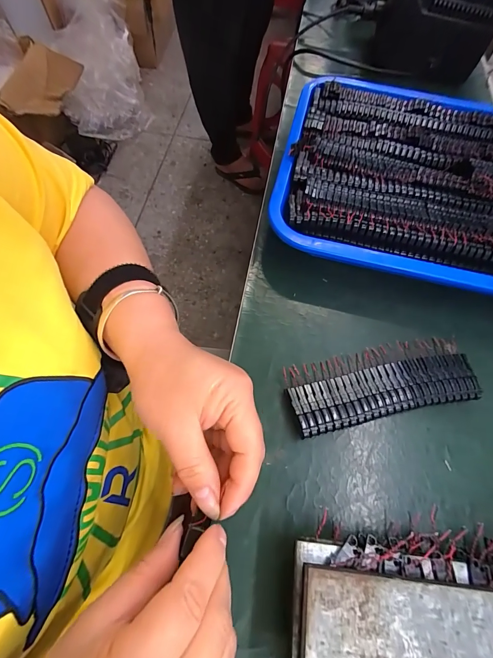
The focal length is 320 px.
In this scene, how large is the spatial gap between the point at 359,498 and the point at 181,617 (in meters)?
0.147

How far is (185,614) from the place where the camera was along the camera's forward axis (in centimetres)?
14.8

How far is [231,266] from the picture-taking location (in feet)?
4.007

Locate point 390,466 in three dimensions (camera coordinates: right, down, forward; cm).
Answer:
(11.0, 10.2, 25.2)

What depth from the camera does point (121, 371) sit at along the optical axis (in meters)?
0.287

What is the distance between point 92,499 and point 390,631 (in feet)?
0.655

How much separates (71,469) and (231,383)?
12.5 centimetres

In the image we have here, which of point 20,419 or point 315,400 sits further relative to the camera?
point 315,400

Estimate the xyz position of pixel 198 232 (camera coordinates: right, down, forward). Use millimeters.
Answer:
(-191, -397, 1271)

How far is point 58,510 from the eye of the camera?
216mm

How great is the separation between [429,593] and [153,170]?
65.23 inches

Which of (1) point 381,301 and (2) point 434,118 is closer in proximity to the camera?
(1) point 381,301

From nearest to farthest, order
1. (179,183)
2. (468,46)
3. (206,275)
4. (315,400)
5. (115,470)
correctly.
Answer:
(315,400), (115,470), (468,46), (206,275), (179,183)

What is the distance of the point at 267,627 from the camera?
0.215 meters

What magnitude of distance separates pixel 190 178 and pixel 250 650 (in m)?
1.522

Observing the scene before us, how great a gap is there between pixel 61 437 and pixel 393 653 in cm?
21.9

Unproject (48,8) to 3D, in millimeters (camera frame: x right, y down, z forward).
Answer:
(-964, -1574, 1490)

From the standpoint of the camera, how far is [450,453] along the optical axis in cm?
26.0

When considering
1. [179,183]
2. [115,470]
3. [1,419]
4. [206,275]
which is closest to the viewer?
[1,419]

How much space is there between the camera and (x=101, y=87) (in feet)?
4.794

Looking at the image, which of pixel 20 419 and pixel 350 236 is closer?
pixel 20 419

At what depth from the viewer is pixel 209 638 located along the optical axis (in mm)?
152

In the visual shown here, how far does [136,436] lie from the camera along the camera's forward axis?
12.51 inches
